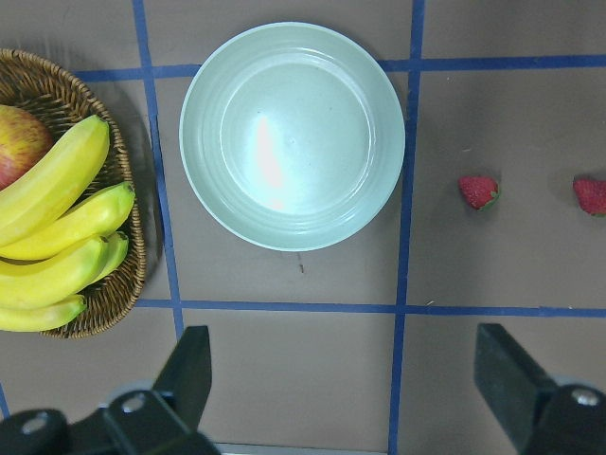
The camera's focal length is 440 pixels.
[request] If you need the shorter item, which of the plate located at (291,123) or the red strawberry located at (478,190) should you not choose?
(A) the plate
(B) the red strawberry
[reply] (A) the plate
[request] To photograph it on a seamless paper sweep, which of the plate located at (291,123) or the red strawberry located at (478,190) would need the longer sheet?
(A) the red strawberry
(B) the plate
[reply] (B) the plate
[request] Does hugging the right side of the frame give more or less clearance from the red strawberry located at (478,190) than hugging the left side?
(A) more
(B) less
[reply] (B) less
